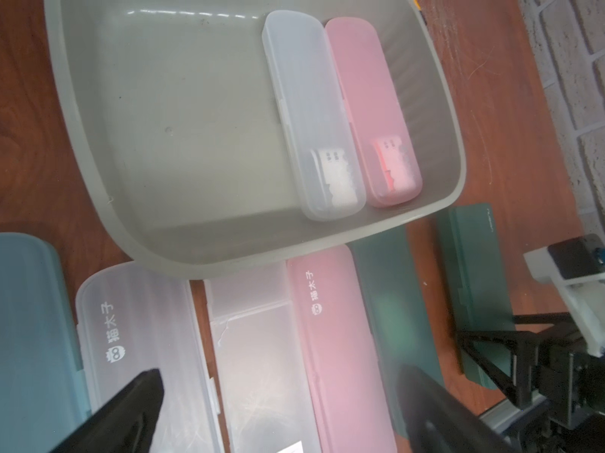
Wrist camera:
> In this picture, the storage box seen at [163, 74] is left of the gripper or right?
left
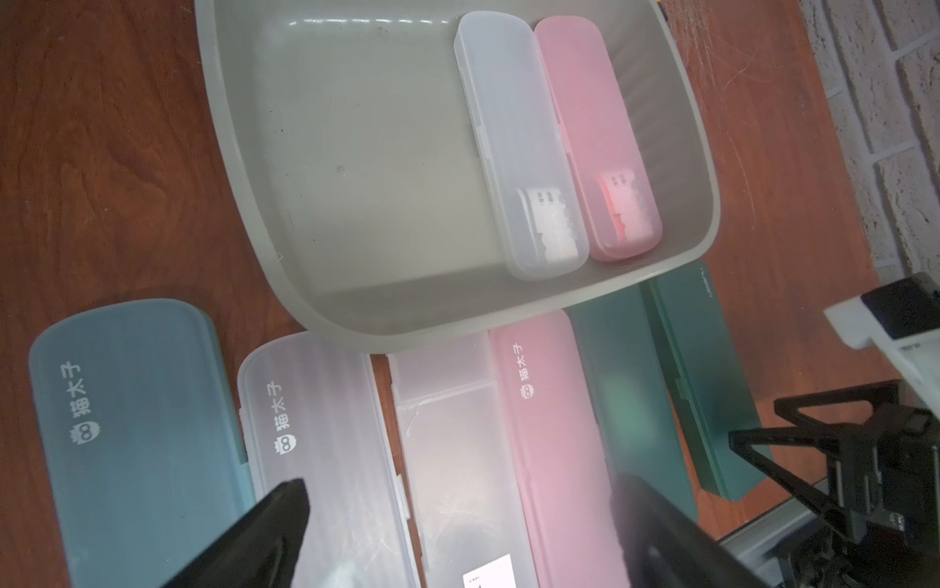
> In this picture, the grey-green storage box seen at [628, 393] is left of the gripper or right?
right
